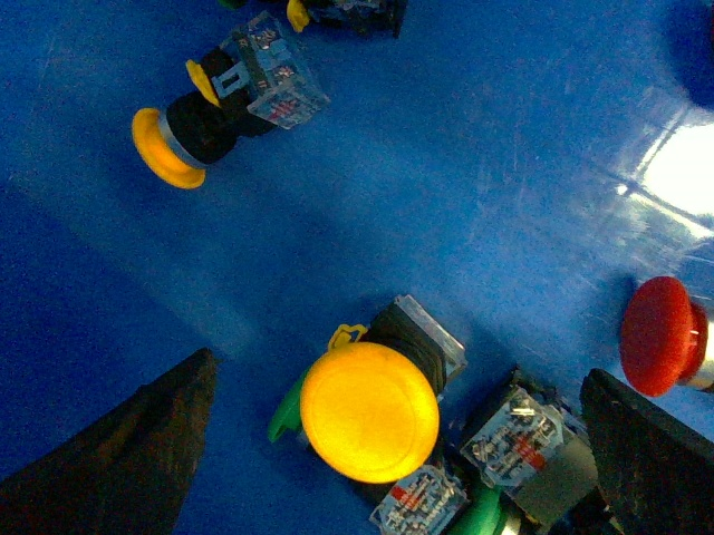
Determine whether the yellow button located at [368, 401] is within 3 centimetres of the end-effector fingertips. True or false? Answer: True.
